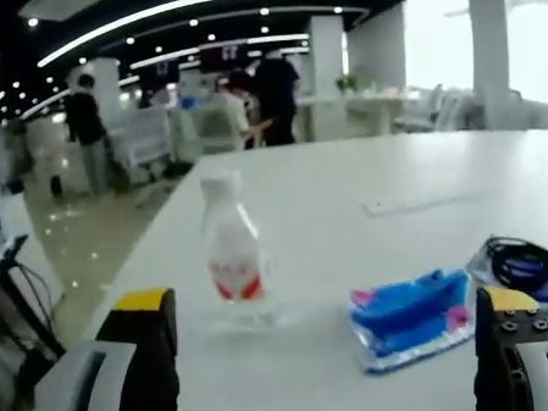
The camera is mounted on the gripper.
### In this picture, how far from the camera is point (470, 157)?
I'd estimate 25.0 inches.

### Distance of point (311, 190) from the lens?
Close to 22.5 inches.

### Say which is more distant from the camera: point (518, 122) or point (531, 223).
Point (518, 122) is farther.

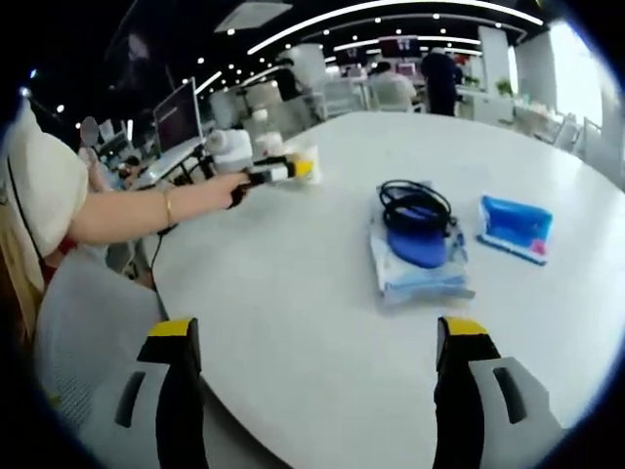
### In this picture, how far from the camera is point (158, 217)?
I'd estimate 9.5 inches.

### Distance of point (318, 221) from the lens?
Close to 13.0 inches.

### Say which is more distant from the camera: point (412, 73) or point (447, 198).
Point (412, 73) is farther.

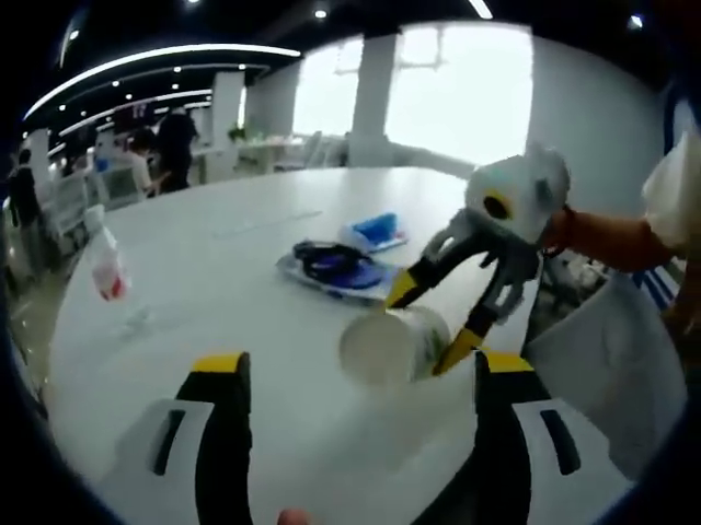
### In this picture, how far from the camera is point (191, 106)?
I'd estimate 138.9 inches.

### Distance of point (199, 168) from the lens?
Close to 94.1 inches.

### Say which is more distant from the camera: point (309, 67) or point (214, 188).
Point (309, 67) is farther.

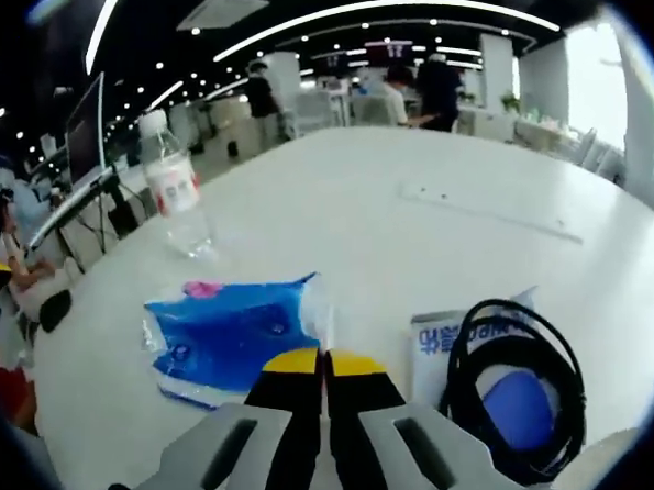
### In this picture, how far from the camera is point (270, 229)?
I'd estimate 10.9 inches.

### Distance of point (401, 131) from the lens?
Close to 28.4 inches.

### Say which is more distant from the camera: point (492, 114) or point (210, 138).
Point (210, 138) is farther.

